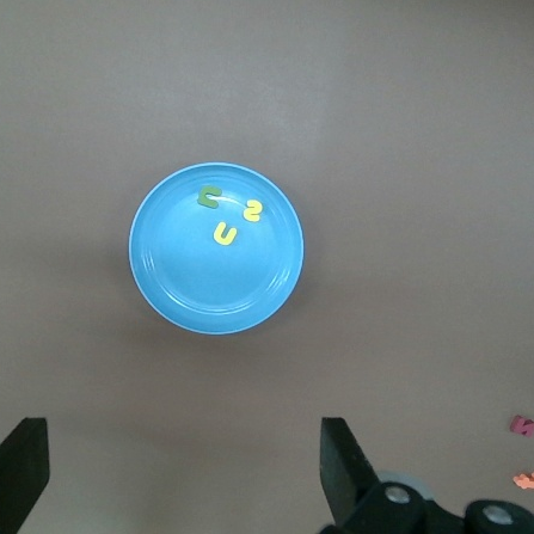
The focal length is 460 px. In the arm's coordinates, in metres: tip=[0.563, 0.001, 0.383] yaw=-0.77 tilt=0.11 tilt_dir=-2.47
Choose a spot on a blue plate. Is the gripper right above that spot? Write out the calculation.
Blue plate: at (215, 238)
Going straight down, the gripper lands at: (210, 241)
Error right in the picture ≈ 0.006 m
Error up in the picture ≈ 0.003 m
Picture right, in the arm's axes = (cos(yaw), sin(yaw)) = (cos(-0.77), sin(-0.77)) = (0.718, -0.696)
Picture up, in the arm's axes = (-sin(yaw), cos(yaw)) = (0.696, 0.718)
Move = error right × picture right + error up × picture up = 0.006 × (0.718, -0.696) + 0.003 × (0.696, 0.718) = (0.006, -0.002) m
New position = tip + move = (0.563, 0.001) + (0.006, -0.002) = (0.569, -0.001) m
Distance to move = √(0.006² + (-0.002)²) = 0.006 m
Lined up (within 0.02 m)? 0.006 < 0.02, so yes
